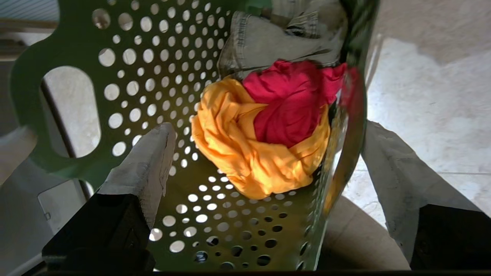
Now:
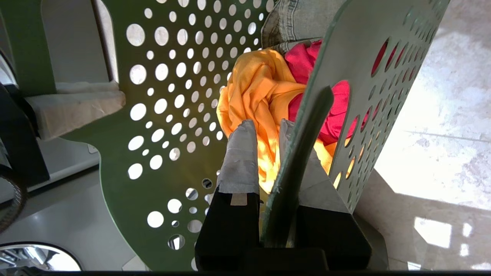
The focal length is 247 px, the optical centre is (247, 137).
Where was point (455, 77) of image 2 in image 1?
[436, 108]
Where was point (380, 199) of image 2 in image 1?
[383, 249]
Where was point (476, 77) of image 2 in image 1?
[459, 106]
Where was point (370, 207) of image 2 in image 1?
[374, 258]
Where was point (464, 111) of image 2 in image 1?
[454, 144]
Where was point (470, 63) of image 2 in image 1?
[447, 92]
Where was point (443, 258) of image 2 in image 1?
out of view
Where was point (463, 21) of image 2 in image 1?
[429, 49]
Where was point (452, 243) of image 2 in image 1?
out of view
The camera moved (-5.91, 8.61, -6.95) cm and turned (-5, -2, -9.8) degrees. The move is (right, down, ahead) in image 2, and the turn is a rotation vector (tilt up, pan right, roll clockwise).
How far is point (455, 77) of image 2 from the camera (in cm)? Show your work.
In image 1: (436, 108)
Lens distortion: small
With the camera's turn undone = (436, 108) rotated by (5, 2, 9.8) degrees = (456, 120)
Disparity in y = 120 - 77 = 43 px
Pixels from centre = 120 - 137 = -17 px
Depth = (focal length × move down - pixels from centre × move ahead) / disparity = (247 × 8.61 - (-17) × (-6.95)) / 43 = (2126.67 - 118.15) / 43 = 2008.52 / 43 = 46.7 cm
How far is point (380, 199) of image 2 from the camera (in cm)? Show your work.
In image 1: (383, 249)
Lens distortion: small
With the camera's turn undone = (383, 249) rotated by (5, 2, 9.8) degrees = (370, 247)
Disparity in y = 247 - 199 = 48 px
Pixels from centre = 247 - 137 = 110 px
Depth = (focal length × move down - pixels from centre × move ahead) / disparity = (247 × 8.61 - 110 × (-6.95)) / 48 = (2126.67 - (-764.5)) / 48 = 2891.17 / 48 = 60.2 cm
